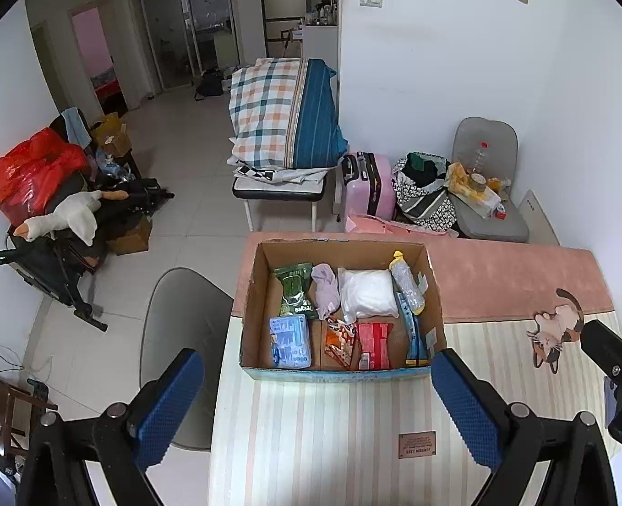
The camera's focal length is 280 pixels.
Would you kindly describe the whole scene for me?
Black robot grippers with blue pads reach over a table with a striped cover, where an open cardboard box holds several colourful packets and other small items. Behind the table are chairs, folded bedding, a pink suitcase and assorted belongings on a pale tiled floor. A red plastic bag and a white plush toy sit among the things on the left.

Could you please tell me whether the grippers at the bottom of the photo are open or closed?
The grippers at the bottom look open, with nothing held between their jaws.

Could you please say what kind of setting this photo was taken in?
A cluttered room in a home

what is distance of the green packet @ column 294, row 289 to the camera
55.1 cm, roughly.

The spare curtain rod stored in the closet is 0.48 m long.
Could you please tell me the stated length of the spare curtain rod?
0.48 m

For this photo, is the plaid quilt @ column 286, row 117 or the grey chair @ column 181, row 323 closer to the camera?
The grey chair is closer to the camera.

